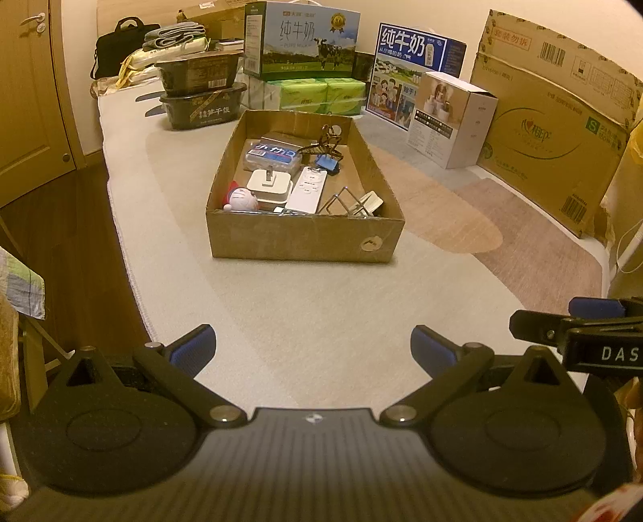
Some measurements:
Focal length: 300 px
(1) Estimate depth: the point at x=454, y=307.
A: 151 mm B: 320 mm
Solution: B: 320 mm
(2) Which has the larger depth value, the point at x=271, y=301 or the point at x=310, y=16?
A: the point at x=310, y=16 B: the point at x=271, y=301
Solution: A: the point at x=310, y=16
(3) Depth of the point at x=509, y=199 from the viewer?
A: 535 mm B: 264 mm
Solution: A: 535 mm
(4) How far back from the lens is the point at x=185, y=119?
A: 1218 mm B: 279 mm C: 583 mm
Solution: C: 583 mm
